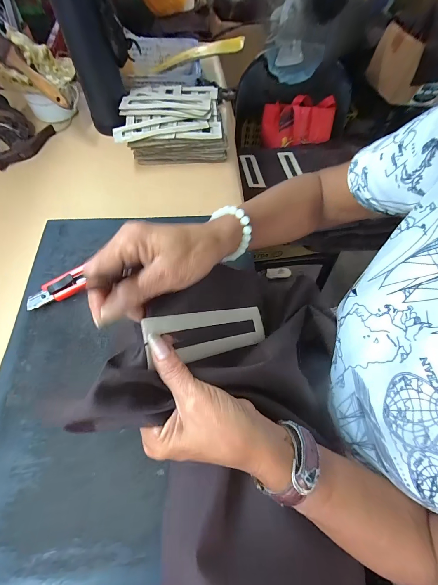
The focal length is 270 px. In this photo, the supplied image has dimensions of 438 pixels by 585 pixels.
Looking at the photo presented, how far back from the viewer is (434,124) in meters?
0.205

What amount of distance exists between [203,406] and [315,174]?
0.941ft

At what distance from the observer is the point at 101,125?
518mm

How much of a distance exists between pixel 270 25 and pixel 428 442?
0.959m

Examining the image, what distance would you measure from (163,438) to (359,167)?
0.292 m

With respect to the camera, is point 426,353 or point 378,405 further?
point 378,405

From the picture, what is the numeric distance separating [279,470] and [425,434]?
10.1cm

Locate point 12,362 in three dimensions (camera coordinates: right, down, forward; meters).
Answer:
(-0.225, 0.076, 0.288)

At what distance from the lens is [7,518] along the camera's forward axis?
0.228m

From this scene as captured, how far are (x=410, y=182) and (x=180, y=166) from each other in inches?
14.80

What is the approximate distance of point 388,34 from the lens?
4.247 ft

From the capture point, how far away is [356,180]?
0.865 ft

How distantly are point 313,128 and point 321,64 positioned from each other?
158 millimetres

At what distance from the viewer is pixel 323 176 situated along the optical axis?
12.37 inches

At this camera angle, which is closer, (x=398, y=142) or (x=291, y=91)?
(x=398, y=142)

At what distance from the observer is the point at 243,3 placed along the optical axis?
4.265ft

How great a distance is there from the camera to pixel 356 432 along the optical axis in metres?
0.252

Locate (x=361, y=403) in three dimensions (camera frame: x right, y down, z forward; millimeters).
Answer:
(127, 99, 238)

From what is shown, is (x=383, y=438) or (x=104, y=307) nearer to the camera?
(x=104, y=307)

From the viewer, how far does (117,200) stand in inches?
18.33

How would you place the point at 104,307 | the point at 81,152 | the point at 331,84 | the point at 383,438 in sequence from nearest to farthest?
the point at 104,307 < the point at 383,438 < the point at 81,152 < the point at 331,84

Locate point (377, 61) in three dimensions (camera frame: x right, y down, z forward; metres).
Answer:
(0.805, -1.177, 1.360)

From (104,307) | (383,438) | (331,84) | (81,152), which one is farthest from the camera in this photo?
(331,84)
